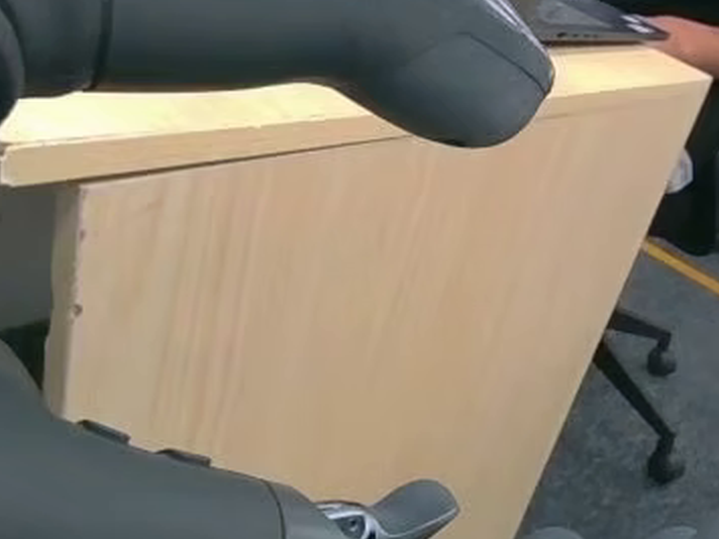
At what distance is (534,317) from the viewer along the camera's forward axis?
0.720 m

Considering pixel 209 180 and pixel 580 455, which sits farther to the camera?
pixel 580 455

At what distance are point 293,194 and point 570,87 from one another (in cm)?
25.1

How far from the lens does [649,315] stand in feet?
6.438

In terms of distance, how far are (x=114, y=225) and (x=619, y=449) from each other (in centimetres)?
132.8

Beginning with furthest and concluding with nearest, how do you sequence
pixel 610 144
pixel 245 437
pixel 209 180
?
1. pixel 610 144
2. pixel 245 437
3. pixel 209 180

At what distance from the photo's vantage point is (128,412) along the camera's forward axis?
0.428 meters

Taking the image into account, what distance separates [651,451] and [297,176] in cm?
130.1

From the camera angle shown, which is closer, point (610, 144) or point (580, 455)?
point (610, 144)

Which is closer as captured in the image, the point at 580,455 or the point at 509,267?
the point at 509,267

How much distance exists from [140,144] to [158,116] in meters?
0.021

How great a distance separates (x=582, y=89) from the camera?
23.19 inches

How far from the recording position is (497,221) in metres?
0.585

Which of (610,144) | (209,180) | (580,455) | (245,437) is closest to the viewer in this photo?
(209,180)

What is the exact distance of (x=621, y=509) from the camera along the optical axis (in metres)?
1.377

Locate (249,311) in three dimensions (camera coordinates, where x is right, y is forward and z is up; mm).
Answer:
(-51, 451, -21)

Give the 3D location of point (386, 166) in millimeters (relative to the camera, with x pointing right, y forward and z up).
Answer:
(16, 466, 54)

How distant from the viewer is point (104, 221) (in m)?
0.359

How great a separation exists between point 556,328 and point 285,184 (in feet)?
1.366

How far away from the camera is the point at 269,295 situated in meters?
0.455

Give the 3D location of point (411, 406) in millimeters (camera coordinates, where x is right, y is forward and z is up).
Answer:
(39, 638, -100)

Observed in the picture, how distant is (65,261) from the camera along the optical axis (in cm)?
36.4

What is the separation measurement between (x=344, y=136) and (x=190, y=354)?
0.416 feet
